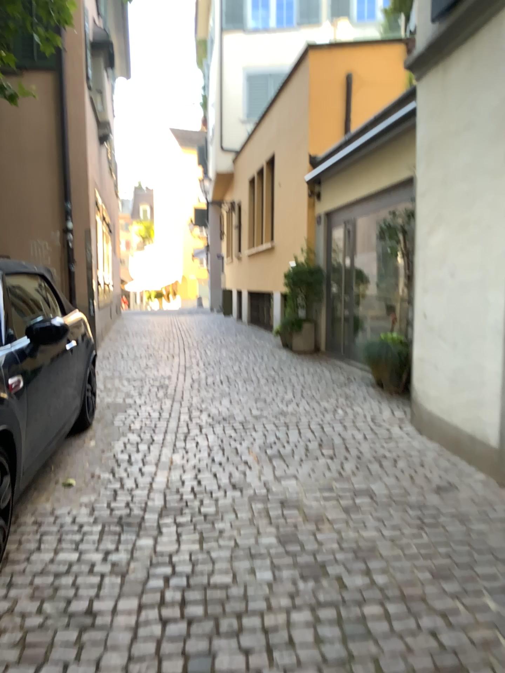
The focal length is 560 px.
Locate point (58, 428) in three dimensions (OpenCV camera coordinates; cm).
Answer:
(-132, 68, 379)

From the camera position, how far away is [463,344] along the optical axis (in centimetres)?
376

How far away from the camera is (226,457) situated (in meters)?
4.02

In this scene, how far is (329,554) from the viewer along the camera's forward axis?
2.57m

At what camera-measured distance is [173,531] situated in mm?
2875

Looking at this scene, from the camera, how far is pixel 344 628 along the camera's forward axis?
204 centimetres

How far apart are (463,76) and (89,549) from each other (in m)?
3.62

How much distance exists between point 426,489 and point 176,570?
1628 millimetres

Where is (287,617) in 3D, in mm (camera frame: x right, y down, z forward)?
(134, 1096, 2115)

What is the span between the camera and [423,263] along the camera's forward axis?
14.4 feet

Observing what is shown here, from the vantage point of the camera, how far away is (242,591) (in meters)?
2.30

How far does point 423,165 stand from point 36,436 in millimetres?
3395

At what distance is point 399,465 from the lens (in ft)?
12.3

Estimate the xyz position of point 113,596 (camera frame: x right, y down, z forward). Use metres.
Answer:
(-0.57, 1.09, 2.28)

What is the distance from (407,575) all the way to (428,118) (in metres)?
3.28

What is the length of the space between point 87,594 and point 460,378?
106 inches

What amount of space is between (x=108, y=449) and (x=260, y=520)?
5.48 feet

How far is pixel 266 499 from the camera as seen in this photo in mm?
3244
